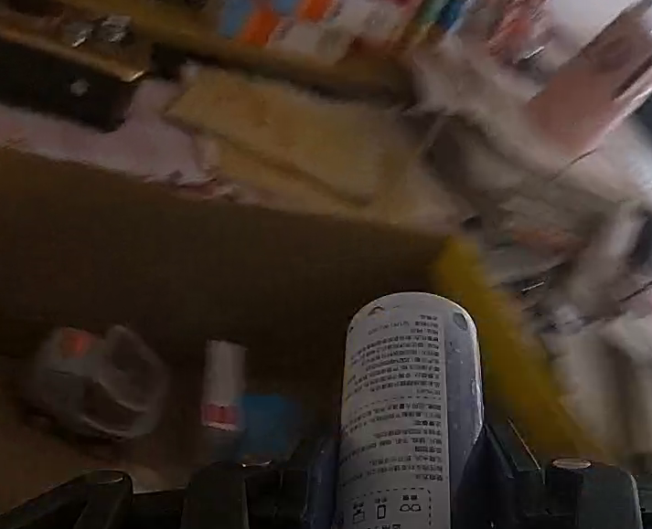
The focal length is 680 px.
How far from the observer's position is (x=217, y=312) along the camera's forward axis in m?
0.318

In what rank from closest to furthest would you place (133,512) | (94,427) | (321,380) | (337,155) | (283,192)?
(133,512)
(94,427)
(321,380)
(283,192)
(337,155)

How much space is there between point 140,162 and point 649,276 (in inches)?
19.97

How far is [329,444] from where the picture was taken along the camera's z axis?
12.5 centimetres

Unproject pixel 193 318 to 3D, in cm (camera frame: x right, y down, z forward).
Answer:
(-6.2, 2.5, 31.5)

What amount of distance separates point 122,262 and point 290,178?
0.884 feet

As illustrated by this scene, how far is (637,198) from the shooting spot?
0.650 m

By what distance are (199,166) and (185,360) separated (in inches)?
7.82

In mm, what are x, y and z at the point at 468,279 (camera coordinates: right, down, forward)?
(68, 7, 322)

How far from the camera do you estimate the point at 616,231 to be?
63.7 cm

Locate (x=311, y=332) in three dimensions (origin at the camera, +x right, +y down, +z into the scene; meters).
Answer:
(-0.008, 0.034, 0.349)

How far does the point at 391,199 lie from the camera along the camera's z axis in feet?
1.910

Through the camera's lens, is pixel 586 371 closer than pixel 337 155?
Yes

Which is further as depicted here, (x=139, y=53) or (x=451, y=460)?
(x=139, y=53)

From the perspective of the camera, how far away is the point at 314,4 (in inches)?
23.89

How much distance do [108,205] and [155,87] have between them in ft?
1.064

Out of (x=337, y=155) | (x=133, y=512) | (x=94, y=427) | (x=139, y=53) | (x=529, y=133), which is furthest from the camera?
(x=529, y=133)

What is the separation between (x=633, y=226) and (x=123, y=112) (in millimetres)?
500

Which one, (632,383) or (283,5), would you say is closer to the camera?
(632,383)

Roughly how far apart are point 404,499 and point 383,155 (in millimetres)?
544

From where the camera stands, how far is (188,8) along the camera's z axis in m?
0.609

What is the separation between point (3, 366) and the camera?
11.32 inches

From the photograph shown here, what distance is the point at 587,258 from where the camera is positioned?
643mm
